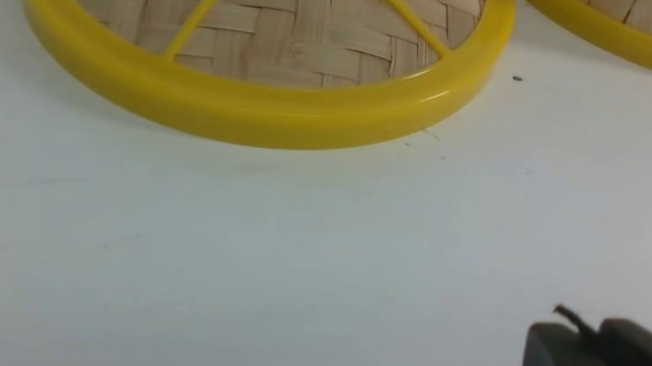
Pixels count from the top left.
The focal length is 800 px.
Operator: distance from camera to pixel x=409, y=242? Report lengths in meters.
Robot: Roughly 0.275 m.
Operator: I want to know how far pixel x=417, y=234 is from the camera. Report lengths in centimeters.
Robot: That's 27.9 cm.
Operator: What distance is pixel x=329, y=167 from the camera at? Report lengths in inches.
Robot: Roughly 11.6 in.
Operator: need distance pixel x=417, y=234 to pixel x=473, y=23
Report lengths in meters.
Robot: It comes to 0.114 m.
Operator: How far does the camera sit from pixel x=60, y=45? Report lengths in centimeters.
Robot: About 30.0 cm from the camera.
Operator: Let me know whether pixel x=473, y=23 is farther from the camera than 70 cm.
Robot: No.
